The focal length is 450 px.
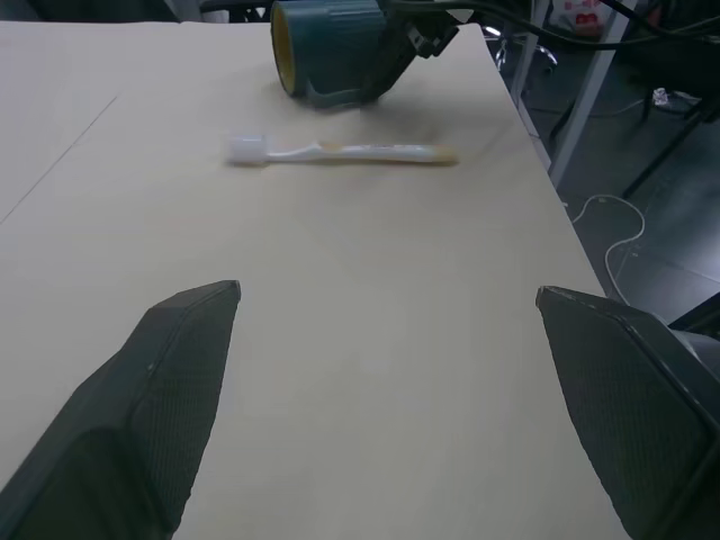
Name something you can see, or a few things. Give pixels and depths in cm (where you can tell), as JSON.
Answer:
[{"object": "toothbrush", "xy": [336, 150], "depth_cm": 35.7}, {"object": "dark teal mug", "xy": [327, 51]}]

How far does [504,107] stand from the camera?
1.389 feet

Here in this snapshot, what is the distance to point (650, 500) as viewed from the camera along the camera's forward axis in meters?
0.065

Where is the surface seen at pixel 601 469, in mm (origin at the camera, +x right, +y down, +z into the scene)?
(42, 35, 77)

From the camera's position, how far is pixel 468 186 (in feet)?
1.113

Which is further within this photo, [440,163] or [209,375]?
[440,163]

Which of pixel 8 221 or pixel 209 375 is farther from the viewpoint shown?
pixel 8 221

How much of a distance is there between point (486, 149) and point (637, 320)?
0.326 meters

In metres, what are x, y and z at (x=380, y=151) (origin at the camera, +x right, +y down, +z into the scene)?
(0.016, -0.096, 0.354)

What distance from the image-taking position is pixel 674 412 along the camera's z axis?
61mm

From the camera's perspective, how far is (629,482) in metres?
0.070

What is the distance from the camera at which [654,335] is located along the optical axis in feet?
0.230

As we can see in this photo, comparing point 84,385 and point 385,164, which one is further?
point 385,164

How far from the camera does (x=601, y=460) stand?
77 millimetres

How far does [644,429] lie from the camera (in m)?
0.067

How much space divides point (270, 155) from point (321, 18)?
12.8 centimetres

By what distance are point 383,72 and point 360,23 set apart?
46mm
